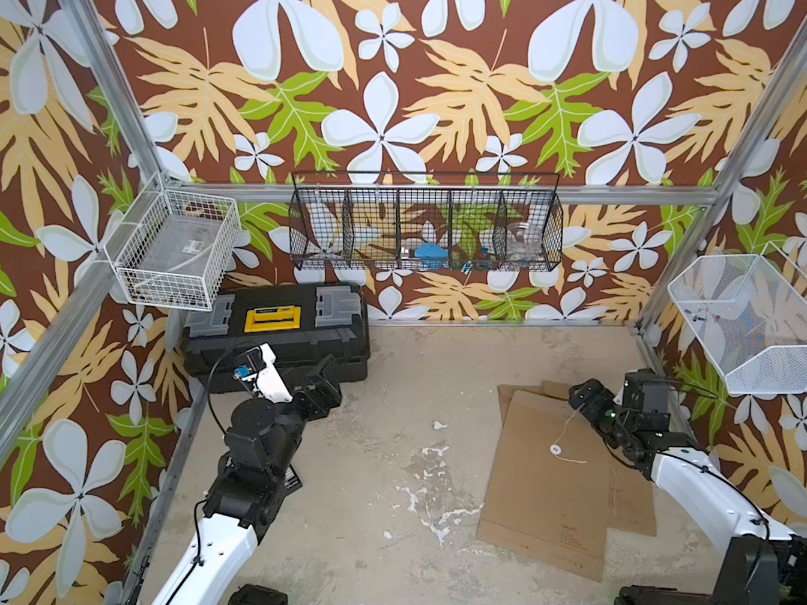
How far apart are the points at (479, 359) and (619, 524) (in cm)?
49.6
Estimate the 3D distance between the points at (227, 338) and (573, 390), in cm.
73.2
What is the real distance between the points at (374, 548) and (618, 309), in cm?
92.2
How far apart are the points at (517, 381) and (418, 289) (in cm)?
35.9
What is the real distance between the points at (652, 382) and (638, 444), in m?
0.101
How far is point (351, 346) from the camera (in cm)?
99.0
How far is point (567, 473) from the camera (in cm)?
94.8
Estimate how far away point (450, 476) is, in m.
0.948
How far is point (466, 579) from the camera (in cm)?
81.9
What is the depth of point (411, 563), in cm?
83.6
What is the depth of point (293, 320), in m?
0.989
